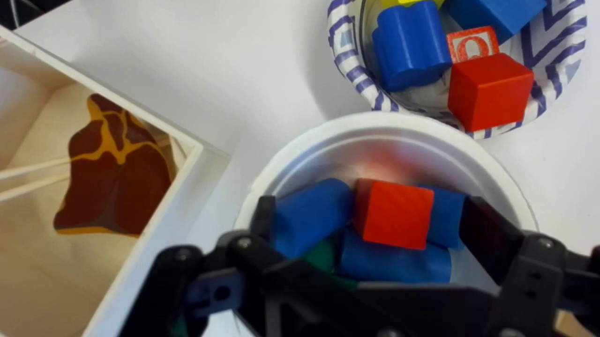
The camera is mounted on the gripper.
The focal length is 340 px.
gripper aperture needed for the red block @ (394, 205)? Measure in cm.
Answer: about 3.7 cm
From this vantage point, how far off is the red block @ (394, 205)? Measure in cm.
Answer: about 15.9 cm
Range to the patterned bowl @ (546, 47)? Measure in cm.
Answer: about 21.2 cm
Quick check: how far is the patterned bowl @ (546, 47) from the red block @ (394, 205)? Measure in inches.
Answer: about 5.9 in
